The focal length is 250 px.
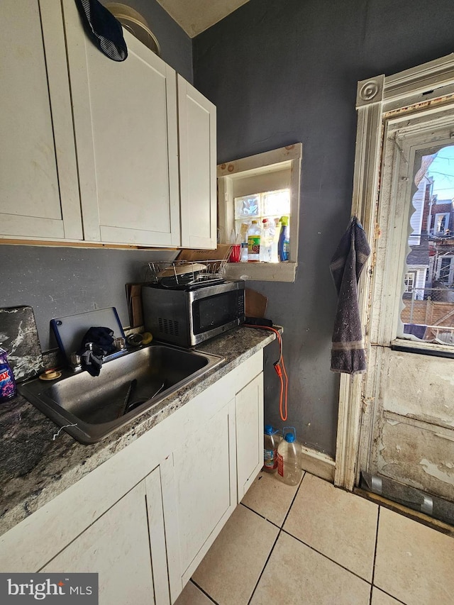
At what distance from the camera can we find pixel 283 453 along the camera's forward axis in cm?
156

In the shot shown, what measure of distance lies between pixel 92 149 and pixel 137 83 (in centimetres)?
37

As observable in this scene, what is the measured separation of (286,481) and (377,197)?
1.70 metres

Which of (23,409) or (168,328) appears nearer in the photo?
(23,409)

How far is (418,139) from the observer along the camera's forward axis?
118 centimetres

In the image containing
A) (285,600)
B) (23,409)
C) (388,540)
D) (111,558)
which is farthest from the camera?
(388,540)

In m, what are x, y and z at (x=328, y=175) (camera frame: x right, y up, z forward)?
(0.54, 0.68, 1.32)

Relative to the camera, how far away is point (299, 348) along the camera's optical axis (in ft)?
5.02

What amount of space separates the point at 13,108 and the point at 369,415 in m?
1.98

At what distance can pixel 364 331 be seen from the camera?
1314mm

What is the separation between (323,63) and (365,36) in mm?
194

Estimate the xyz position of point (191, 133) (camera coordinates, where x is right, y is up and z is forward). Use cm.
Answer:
(-17, 83, 121)

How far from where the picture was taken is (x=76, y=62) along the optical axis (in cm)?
77

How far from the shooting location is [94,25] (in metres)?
0.78

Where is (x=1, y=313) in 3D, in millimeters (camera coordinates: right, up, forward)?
(-831, -39, 907)

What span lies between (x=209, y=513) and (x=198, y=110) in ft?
6.07

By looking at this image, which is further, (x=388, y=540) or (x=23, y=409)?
(x=388, y=540)

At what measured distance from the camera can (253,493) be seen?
4.79 ft

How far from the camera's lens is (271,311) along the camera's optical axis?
1605mm

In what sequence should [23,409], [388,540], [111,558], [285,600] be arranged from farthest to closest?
1. [388,540]
2. [285,600]
3. [23,409]
4. [111,558]

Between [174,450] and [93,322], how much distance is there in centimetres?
73

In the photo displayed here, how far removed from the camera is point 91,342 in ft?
3.63

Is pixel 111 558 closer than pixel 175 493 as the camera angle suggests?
Yes
